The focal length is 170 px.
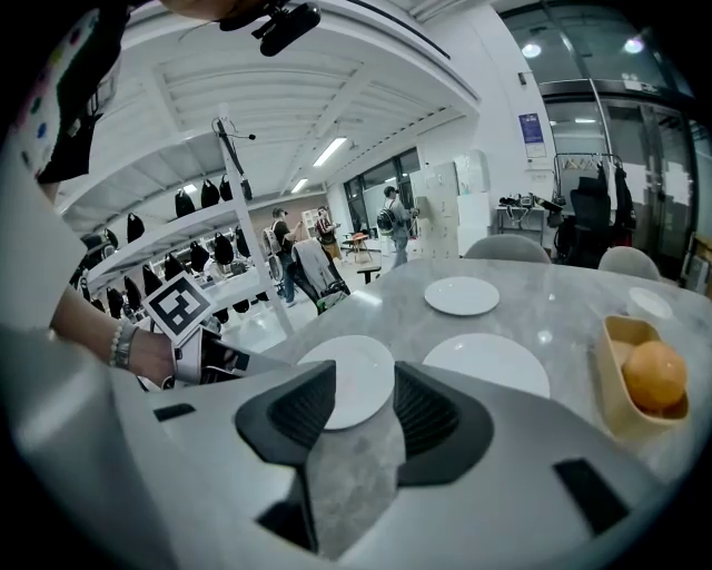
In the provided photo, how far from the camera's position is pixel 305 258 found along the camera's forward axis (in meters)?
1.349

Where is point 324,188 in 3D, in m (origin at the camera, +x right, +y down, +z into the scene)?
(-1.180, -2.817, 4.716)

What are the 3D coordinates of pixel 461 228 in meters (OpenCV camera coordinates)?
(1.562, -0.819, 2.385)

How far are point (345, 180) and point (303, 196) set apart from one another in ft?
4.467

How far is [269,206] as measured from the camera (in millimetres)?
4360

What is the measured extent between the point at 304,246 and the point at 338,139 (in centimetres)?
204.4

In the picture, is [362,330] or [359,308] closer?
[362,330]

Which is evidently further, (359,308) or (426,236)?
(426,236)

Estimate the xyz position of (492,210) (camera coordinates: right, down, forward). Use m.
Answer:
(1.930, -1.035, 2.033)

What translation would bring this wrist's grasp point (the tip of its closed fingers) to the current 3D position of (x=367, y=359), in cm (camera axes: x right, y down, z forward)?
(1.4, 6.2, 12.5)

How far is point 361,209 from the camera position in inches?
179.74

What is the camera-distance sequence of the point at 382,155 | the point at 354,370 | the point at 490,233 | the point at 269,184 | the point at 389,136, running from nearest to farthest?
the point at 354,370
the point at 490,233
the point at 389,136
the point at 382,155
the point at 269,184

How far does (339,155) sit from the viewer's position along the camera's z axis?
3.438 metres

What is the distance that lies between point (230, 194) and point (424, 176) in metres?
2.849

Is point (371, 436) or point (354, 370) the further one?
point (354, 370)

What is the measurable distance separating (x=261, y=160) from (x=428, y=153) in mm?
3264

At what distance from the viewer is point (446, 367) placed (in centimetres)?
18.2

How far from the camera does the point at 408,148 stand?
3074 millimetres

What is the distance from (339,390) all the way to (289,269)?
4.233 ft

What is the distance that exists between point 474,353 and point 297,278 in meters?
1.332

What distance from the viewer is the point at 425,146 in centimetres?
263.5

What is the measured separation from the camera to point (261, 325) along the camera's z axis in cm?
108.9

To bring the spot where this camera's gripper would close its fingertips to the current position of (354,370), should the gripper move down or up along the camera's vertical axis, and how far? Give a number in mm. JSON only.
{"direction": "down", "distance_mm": 74}

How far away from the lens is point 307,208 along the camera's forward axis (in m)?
4.726

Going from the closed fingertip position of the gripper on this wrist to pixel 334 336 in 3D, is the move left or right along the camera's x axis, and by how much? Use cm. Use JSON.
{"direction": "left", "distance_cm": 4.7}

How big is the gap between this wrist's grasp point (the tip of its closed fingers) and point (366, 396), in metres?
0.114

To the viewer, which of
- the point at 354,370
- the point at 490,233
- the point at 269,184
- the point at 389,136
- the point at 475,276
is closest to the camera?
the point at 354,370
